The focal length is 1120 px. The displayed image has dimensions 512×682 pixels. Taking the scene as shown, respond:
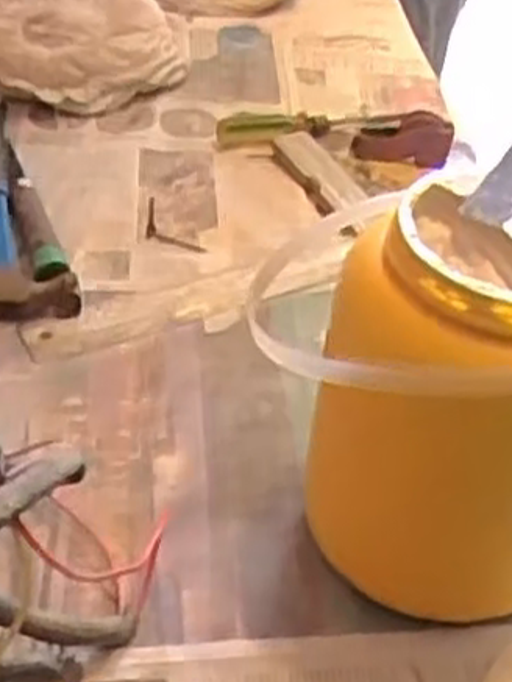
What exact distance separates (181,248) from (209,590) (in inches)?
12.01

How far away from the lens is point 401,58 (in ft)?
3.530

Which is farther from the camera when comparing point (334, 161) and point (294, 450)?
point (334, 161)

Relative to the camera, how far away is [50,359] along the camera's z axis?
0.739 meters

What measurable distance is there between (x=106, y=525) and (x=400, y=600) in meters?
0.177

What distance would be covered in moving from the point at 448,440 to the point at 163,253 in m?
0.386

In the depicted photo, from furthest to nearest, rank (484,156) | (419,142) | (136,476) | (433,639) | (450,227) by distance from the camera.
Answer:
(484,156), (419,142), (136,476), (433,639), (450,227)

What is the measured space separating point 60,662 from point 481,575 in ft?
0.710

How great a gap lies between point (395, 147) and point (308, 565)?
0.417 meters

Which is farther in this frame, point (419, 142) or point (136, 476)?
point (419, 142)

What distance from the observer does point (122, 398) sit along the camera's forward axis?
0.720 meters

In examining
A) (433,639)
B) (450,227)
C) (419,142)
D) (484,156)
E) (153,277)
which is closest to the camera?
(450,227)

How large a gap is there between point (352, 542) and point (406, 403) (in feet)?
0.323

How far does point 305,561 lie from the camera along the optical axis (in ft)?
2.103

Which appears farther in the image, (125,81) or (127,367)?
(125,81)

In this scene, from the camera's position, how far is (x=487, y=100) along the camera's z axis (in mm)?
2015

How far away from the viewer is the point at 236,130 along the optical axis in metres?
0.938

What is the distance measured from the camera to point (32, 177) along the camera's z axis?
34.78 inches

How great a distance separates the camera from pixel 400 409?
48.9 centimetres

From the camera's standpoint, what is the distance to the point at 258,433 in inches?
27.20

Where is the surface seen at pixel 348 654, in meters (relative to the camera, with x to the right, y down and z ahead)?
(0.049, 0.166, 0.591)

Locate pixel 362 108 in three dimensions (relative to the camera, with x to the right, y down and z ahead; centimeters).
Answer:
(9.5, -20.6, 98.6)

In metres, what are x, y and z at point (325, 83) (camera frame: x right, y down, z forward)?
(0.064, -0.239, 1.029)
